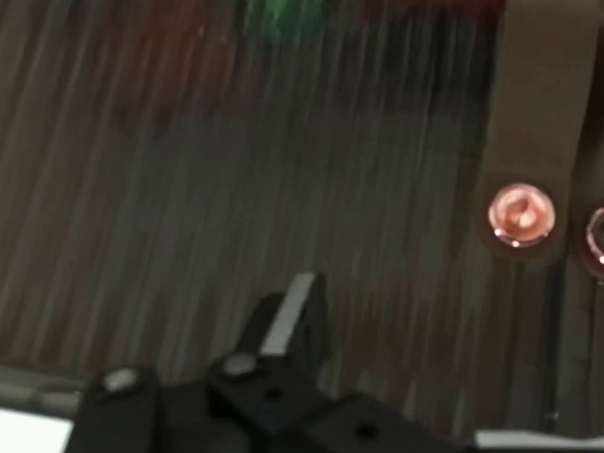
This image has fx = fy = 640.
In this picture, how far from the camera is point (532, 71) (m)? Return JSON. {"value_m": 0.153}
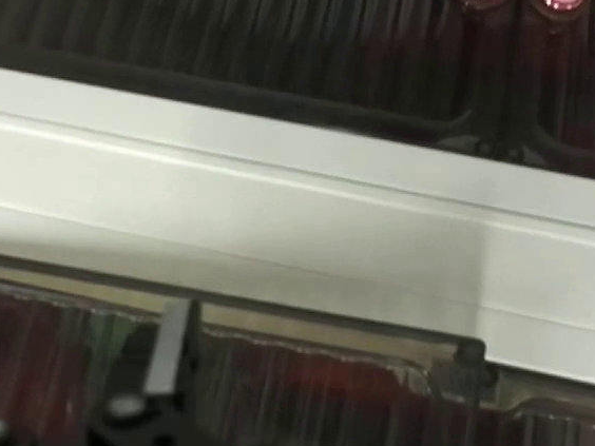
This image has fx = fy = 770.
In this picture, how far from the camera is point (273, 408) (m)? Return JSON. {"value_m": 0.219}
